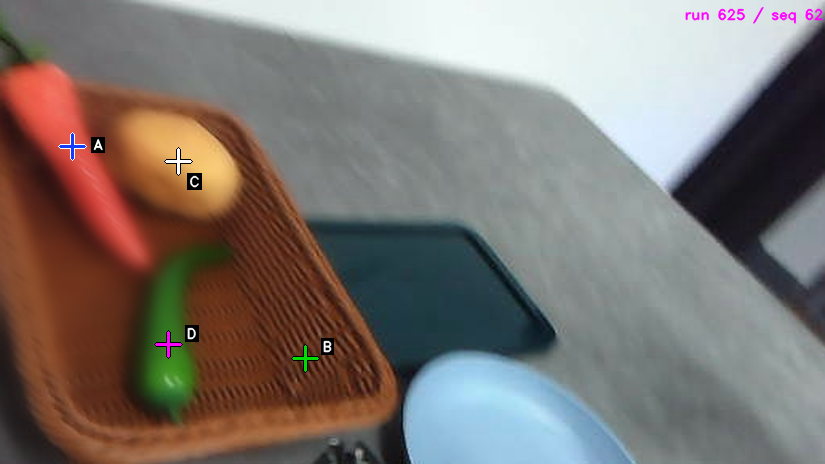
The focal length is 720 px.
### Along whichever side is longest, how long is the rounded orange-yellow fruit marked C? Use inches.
3.7

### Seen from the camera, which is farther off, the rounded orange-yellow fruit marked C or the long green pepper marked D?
rounded orange-yellow fruit

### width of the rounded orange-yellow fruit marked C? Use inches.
2.5

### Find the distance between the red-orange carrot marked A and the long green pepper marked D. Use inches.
5.6

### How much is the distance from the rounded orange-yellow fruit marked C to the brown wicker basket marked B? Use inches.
6.0

